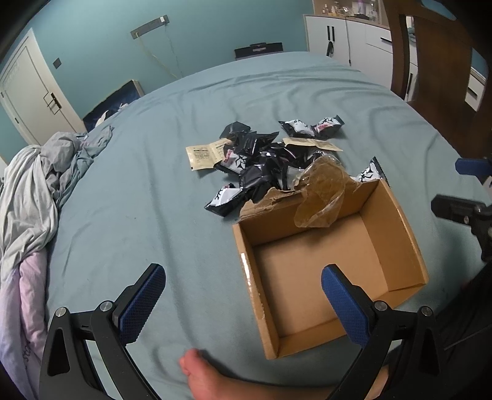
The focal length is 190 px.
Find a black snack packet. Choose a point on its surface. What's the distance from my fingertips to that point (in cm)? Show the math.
Where the fingertips would meet: at (243, 260), depth ≈ 13.1 cm
Black snack packet: at (229, 198), depth ≈ 25.0 cm
Forward = object depth - fingertip depth = 25.0 - 13.1 = 11.9 cm
Right of the fingertips ≈ -1.8 cm
Down from the fingertips ≈ -5.2 cm
Total distance = √(forward² + right² + down²) = √(11.9² + (-1.8)² + (-5.2)²) = 13.1 cm
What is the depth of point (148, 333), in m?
0.198
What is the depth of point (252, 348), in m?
0.176
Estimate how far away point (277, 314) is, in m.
0.195
